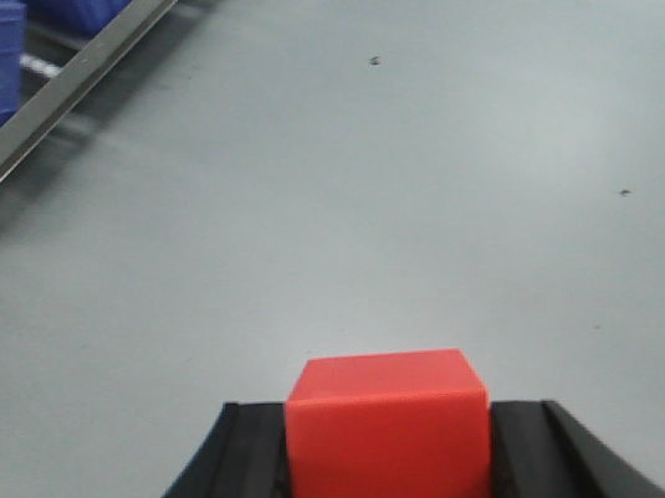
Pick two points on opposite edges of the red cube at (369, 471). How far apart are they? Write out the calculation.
Physical span ≈ 3.2 cm
Opposite edges: (291, 477), (489, 463)
Apparent span = √((489 - 291)² + (477 - 463)²) = 198 px
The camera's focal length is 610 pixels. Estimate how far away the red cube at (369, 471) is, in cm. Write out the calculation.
Depth = focal length × physical span / apparent span = 610 × 3.2 / 198 = 9.9 cm
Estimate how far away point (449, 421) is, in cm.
9.7
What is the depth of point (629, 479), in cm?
8.1
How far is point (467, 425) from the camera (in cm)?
9.7
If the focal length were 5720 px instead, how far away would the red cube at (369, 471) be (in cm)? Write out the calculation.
Depth = focal length × physical span / apparent span = 5720 × 3.2 / 198 = 92.4 cm
